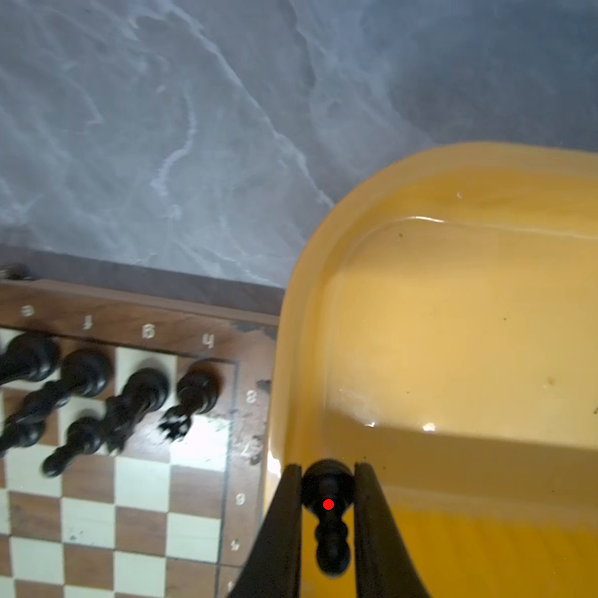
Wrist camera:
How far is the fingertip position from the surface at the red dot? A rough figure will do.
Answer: About 1 cm.
